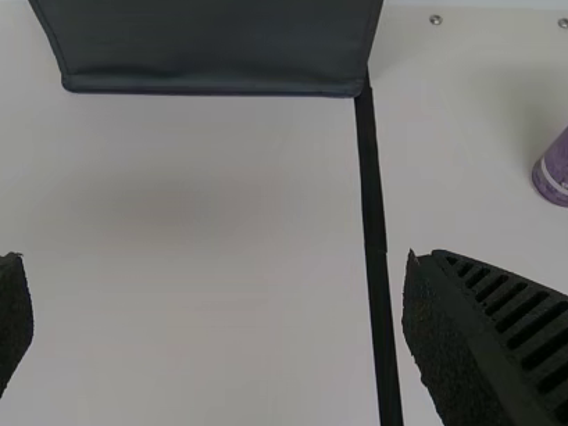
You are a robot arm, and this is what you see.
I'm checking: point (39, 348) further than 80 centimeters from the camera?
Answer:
No
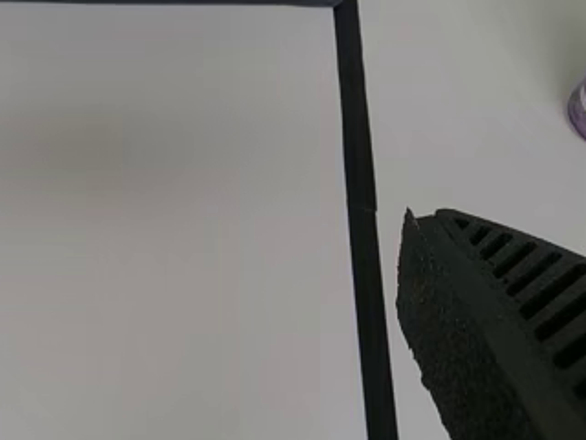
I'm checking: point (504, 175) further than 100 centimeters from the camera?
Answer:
No
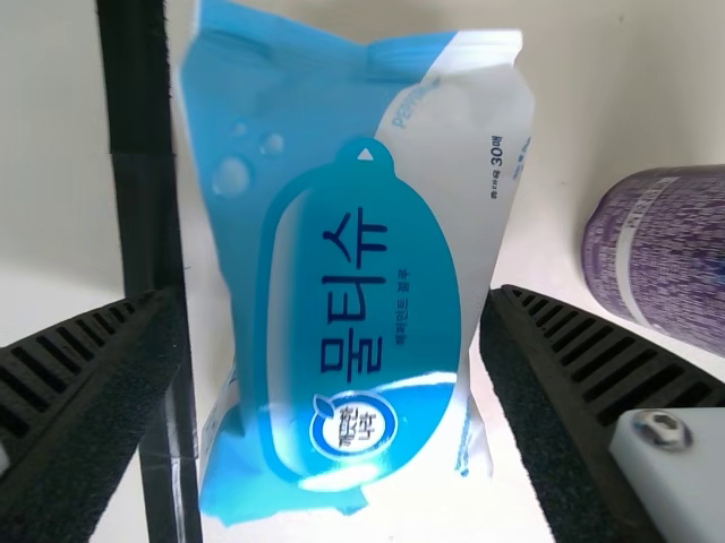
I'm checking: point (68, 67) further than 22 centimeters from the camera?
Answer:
No
